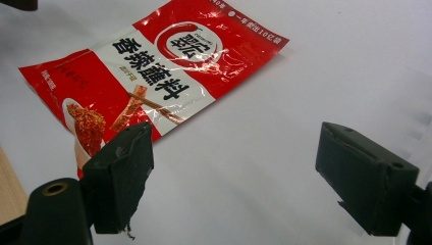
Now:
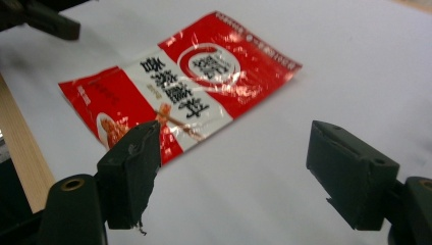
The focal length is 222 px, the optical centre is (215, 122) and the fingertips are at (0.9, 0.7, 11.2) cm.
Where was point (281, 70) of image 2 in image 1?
[266, 46]
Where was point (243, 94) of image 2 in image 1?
[225, 72]
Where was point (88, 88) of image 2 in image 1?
[53, 72]
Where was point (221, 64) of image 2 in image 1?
[202, 43]
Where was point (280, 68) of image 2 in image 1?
[266, 44]
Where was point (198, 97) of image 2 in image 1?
[176, 77]
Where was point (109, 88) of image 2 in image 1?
[77, 71]
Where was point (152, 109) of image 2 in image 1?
[125, 92]
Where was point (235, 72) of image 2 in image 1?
[217, 50]
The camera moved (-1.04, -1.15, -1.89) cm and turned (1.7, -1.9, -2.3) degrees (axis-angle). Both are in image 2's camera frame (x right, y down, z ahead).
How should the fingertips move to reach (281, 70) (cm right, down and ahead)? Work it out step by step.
In image 1: (266, 46)
Lens distortion: small
Without the rotation = (266, 46) rotated by (-1.7, 1.9, 2.3) degrees = (276, 55)
Parallax in y = 55 - 70 = -15 px
Pixels from centre = 55 - 122 = -67 px
Depth = (focal length * move down - pixels from centre * move ahead) / parallax = (222 * (-1.15) - (-67) * (-1.89)) / (-15) = (-255.3 - 126.63) / (-15) = -381.93 / (-15) = 25.5 cm
Right of the camera = (x - centre x) * depth / focal length = (281 - 215) * 25.5 / 222 = 7.6 cm
Down from the camera = (y - centre y) * depth / focal length = (70 - 122) * 25.5 / 222 = -6.0 cm
From the fingertips = (right, down, depth) - fingertips = (7.6, -6.0, 25.5) - (0.9, 0.7, 11.2) = (6.7, -6.7, 14.3) cm
Would the fingertips close on that exact spot? no
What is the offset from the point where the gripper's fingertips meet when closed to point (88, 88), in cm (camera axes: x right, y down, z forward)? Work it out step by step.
In image 1: (53, 72)
Lens distortion: small
Without the rotation = (53, 72) rotated by (-1.7, 1.9, 2.3) degrees = (67, 74)
Parallax in x = 67 - 88 = -21 px
Pixels from centre = 67 - 215 = -148 px
Depth = (focal length * move right - pixels from centre * move ahead) / parallax = (222 * (-1.04) - (-148) * (-1.89)) / (-21) = (-230.88 - 279.72) / (-21) = -510.6 / (-21) = 24.3 cm
Right of the camera: about -14.1 cm
Down from the camera: about -3.7 cm
From the fingertips = (right, down, depth) - fingertips = (-14.1, -3.7, 24.3) - (0.9, 0.7, 11.2) = (-15.0, -4.4, 13.1) cm
Would the fingertips close on that exact spot? no
